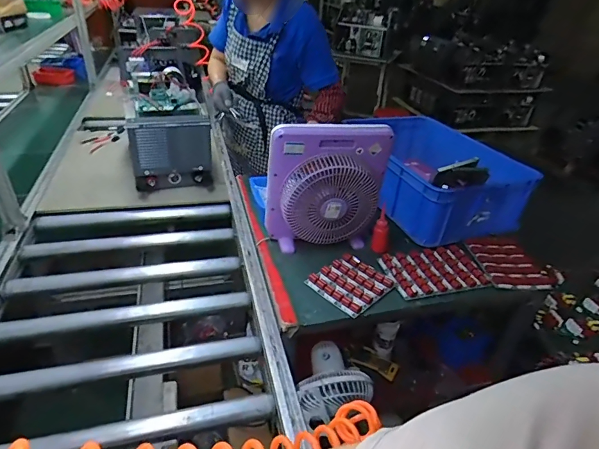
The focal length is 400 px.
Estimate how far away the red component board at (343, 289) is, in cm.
103.2
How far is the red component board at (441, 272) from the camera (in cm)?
110.4
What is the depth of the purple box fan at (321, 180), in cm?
108.0
